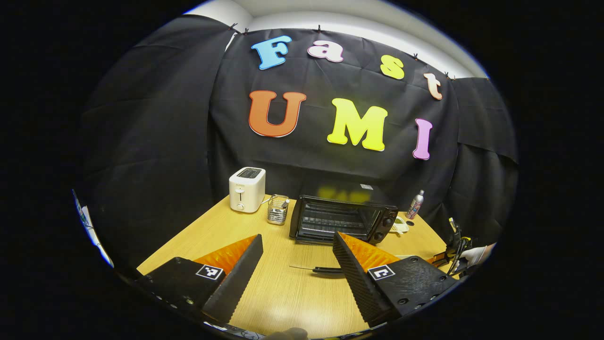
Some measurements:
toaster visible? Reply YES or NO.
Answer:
YES.
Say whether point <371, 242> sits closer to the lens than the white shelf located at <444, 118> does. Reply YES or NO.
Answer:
White shelf not visible.
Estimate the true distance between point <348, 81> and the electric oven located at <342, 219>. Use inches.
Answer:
31.7 in.
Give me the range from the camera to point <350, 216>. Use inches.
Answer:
22.2 in.
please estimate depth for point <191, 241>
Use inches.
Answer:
13.3 in.
